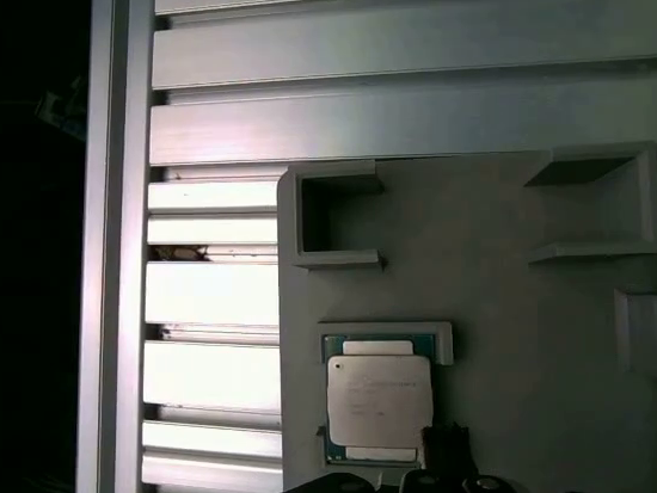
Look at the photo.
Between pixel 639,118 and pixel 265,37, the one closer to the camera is pixel 639,118.
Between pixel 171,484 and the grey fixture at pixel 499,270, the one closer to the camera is the grey fixture at pixel 499,270.
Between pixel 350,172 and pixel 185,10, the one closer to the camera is pixel 350,172.
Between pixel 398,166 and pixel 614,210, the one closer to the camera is pixel 614,210.
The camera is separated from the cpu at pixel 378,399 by 0.182 meters.
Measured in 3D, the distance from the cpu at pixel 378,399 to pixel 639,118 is 0.150 meters.
